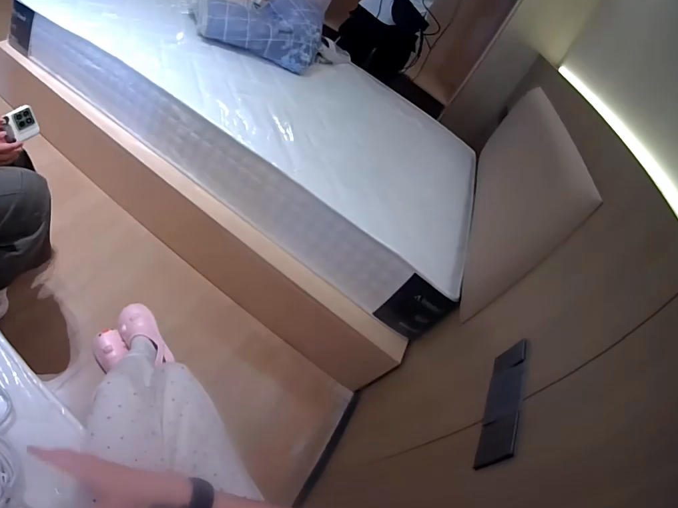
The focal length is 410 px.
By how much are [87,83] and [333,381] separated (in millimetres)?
1342

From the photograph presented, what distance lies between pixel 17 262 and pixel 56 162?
0.846 metres

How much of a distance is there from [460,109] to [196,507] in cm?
221.2

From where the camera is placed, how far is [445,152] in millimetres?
1668

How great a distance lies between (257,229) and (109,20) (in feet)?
3.183

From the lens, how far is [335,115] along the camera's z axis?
138.8 centimetres

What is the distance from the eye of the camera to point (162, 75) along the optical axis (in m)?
1.082

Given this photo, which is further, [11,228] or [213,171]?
[213,171]

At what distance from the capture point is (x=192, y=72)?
1153 mm

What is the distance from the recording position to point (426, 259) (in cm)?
116.4

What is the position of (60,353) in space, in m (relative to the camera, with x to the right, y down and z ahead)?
(-0.752, 0.301, 0.926)

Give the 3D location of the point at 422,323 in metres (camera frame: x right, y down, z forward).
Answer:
(0.253, 0.205, 1.191)

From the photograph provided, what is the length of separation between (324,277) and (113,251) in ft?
2.249

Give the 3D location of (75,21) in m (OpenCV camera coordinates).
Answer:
(-0.909, -0.849, 1.072)

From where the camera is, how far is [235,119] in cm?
110.6

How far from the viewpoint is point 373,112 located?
1.559 meters

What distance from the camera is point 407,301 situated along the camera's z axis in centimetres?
118.0

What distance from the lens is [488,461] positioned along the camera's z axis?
1.885 feet

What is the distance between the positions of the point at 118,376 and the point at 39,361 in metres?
0.597
